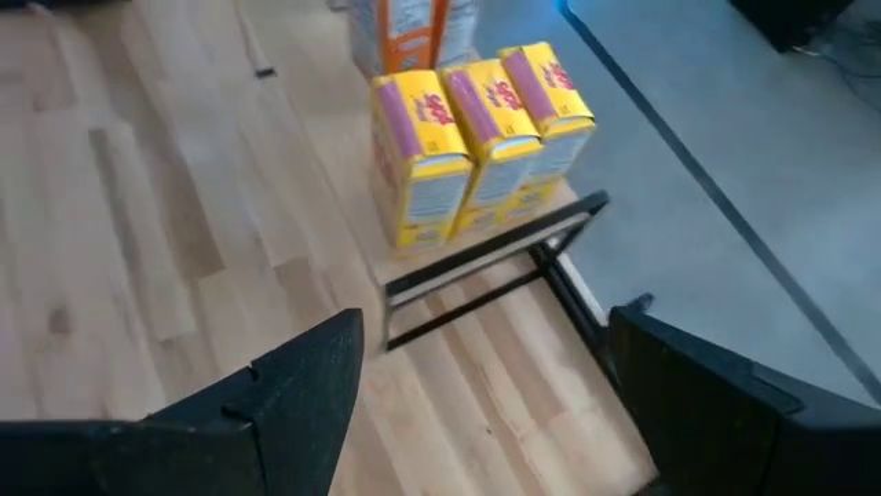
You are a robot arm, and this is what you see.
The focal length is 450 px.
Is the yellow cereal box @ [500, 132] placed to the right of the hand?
yes

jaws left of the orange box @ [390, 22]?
no

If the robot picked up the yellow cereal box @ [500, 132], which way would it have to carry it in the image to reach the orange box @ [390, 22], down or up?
up

